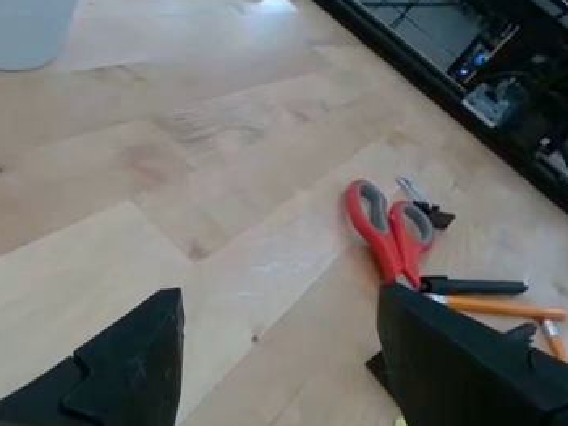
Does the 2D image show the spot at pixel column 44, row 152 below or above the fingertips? Above
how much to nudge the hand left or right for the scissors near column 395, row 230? Right: 0.100 metres
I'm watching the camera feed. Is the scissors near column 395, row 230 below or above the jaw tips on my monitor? Above
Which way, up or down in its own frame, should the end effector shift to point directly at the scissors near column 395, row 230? Down
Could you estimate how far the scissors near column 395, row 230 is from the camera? 0.348 metres
